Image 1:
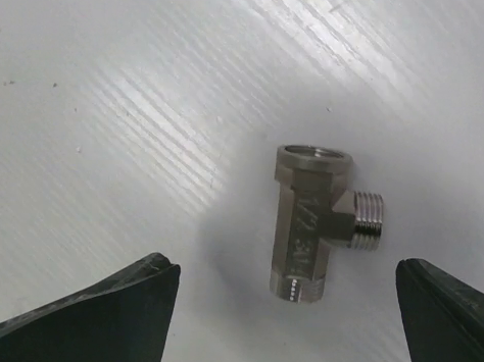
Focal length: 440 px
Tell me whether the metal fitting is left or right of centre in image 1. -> right
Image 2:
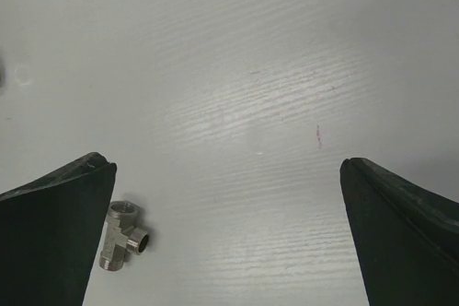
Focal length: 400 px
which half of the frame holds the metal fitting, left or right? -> left
